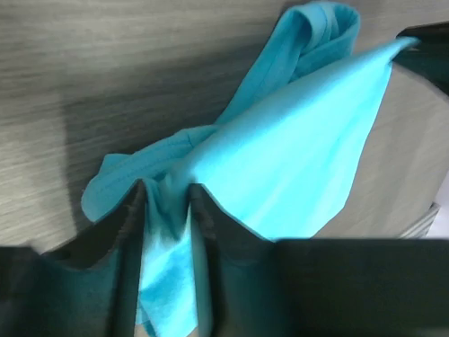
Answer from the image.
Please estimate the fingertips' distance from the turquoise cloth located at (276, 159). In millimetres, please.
approx 77 millimetres
